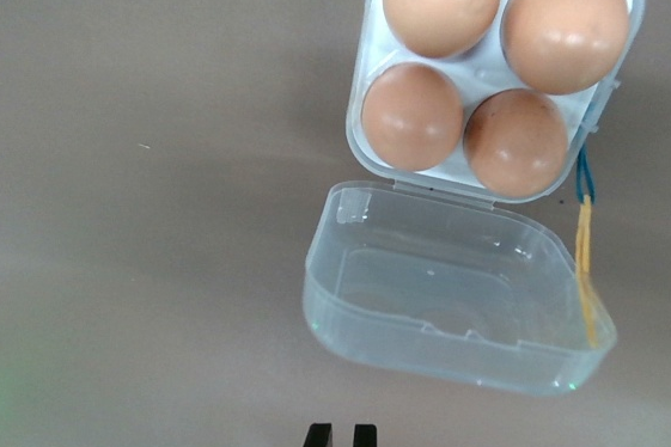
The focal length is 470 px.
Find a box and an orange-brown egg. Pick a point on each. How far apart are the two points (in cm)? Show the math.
Box: pixel (453, 302), depth ≈ 16.8 cm
Orange-brown egg: pixel (412, 115), depth ≈ 18.4 cm
Gap across the image ≈ 7.5 cm
Depth gap = 18.4 - 16.8 = 1.6 cm
Total distance = √(gap across the image² + depth gap²) = √(7.5² + 1.6²) = 7.7 cm
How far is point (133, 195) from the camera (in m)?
0.27
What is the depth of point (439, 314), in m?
0.15
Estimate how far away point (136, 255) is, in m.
0.29
